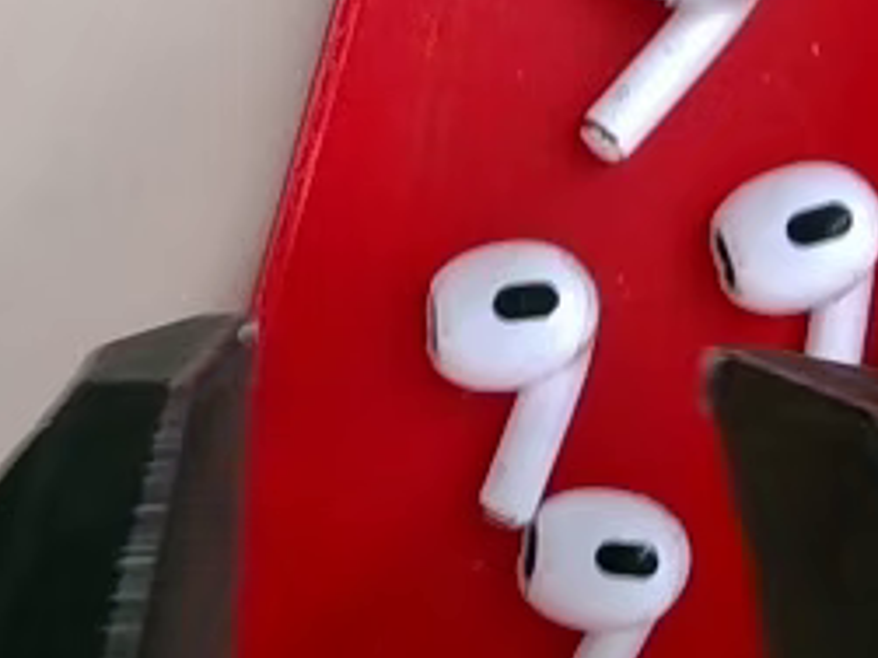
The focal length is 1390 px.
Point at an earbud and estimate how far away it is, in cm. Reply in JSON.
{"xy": [603, 554], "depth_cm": 14.9}
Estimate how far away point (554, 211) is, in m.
0.150
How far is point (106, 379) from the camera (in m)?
0.085
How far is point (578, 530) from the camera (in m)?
0.150
